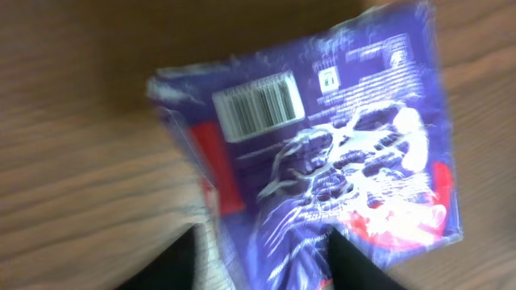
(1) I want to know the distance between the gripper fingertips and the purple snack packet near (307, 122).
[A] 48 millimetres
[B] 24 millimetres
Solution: [A]
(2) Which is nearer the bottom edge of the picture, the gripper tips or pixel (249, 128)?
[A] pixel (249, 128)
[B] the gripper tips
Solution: [B]
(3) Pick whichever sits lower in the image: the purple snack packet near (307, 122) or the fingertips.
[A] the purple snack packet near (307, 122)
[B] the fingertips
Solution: [B]
